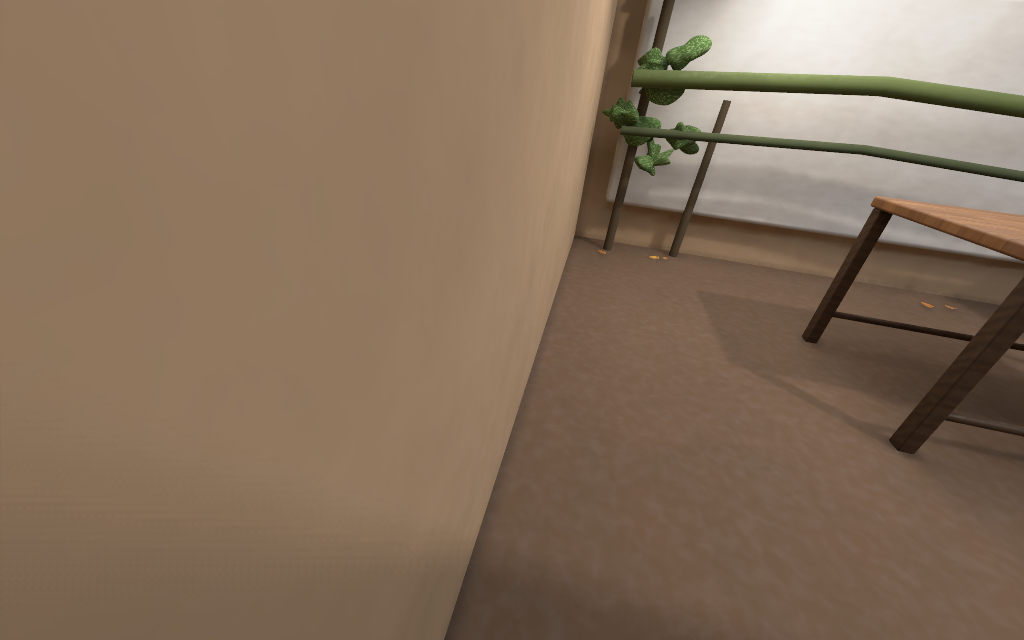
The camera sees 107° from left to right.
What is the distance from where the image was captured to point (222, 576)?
0.170m

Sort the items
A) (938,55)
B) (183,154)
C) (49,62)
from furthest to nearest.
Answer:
(938,55) → (183,154) → (49,62)

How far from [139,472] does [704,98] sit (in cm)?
336.1

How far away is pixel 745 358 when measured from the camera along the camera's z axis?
1.904 metres

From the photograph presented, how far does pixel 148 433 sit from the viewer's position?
0.127 metres

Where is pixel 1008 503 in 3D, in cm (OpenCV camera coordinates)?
(165.5, 61.2, 126.8)

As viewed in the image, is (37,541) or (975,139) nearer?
(37,541)

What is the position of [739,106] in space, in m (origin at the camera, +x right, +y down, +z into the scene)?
(1.588, -1.490, 2.654)

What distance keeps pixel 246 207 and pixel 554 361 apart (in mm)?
1619

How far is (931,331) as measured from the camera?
1957 millimetres

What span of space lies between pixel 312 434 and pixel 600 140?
10.923 ft

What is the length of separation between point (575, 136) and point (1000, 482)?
1976 millimetres

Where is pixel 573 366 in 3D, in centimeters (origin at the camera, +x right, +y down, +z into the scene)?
(27.5, 20.8, 170.2)

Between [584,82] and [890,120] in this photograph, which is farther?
[890,120]

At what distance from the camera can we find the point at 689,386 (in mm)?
1657

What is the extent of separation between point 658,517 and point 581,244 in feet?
8.145

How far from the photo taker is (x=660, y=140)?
2857 millimetres

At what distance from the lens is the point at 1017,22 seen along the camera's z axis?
218.4cm

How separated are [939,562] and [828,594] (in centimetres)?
41.0

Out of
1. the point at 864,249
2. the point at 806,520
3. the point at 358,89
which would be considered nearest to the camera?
the point at 358,89

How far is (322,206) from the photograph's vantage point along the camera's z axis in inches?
7.32

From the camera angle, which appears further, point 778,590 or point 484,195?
point 778,590

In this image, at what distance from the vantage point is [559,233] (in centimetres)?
169.3
